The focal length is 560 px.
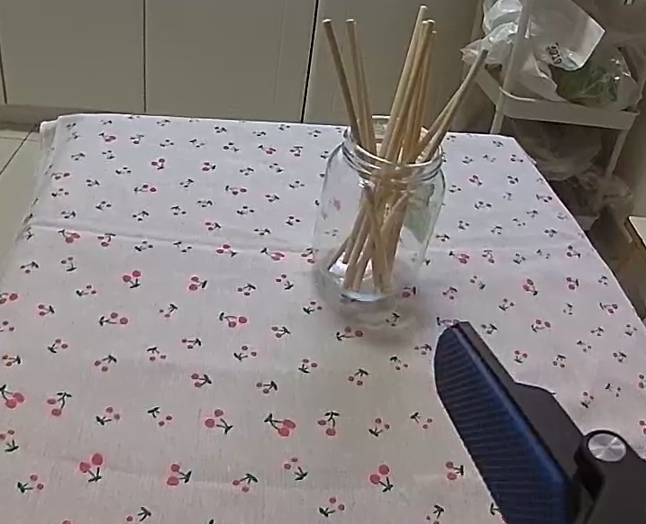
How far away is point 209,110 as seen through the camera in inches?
49.08

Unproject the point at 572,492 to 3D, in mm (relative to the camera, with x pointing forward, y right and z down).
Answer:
(74, 39, 36)

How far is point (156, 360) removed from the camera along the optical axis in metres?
0.338

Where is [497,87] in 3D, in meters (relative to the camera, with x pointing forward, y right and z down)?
(1.009, 0.350, -0.321)

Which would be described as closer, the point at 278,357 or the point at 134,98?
the point at 278,357

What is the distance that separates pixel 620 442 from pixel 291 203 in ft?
1.401

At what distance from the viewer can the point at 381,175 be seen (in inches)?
13.58

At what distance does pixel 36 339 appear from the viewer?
324mm

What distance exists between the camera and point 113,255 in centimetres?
39.8

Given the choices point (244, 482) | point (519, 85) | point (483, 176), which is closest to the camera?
point (244, 482)

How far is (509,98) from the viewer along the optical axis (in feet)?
3.185

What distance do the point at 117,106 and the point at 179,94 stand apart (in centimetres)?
16.0

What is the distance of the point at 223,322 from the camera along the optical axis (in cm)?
37.5

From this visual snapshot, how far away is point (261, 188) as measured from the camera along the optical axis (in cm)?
49.9

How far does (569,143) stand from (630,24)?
0.979 feet

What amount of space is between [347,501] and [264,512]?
4.6 cm

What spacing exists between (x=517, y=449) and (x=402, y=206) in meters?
0.282

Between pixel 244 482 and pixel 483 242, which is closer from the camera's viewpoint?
pixel 244 482

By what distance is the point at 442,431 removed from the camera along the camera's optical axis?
33.6 cm

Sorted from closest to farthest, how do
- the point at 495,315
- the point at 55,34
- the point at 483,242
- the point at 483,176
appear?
the point at 495,315 < the point at 483,242 < the point at 483,176 < the point at 55,34

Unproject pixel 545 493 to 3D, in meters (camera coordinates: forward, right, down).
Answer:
(0.077, 0.036, 0.037)

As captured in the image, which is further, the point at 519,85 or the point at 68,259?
the point at 519,85

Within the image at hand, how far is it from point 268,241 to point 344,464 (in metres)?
0.201
